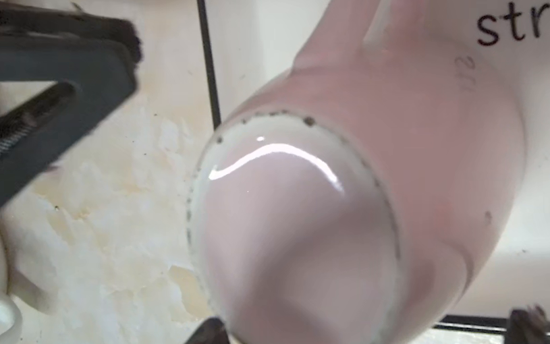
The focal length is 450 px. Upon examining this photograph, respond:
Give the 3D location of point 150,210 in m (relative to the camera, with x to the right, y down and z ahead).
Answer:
(-0.066, 0.017, 0.282)

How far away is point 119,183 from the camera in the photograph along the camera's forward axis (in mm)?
293

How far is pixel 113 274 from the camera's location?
0.311 meters

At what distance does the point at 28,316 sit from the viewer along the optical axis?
369 mm

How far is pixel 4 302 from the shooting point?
35.3cm

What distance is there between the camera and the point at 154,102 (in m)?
0.265

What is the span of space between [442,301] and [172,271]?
20.4cm

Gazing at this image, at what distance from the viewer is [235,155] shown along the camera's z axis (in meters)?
0.096

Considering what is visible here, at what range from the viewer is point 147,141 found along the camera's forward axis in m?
0.273

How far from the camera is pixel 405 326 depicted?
0.091 metres

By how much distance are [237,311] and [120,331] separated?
0.789 ft

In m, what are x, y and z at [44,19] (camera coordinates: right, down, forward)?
(-0.076, -0.050, 0.165)

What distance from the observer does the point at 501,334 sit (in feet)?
0.581

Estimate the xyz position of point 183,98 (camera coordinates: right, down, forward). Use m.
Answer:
(-0.046, -0.038, 0.252)
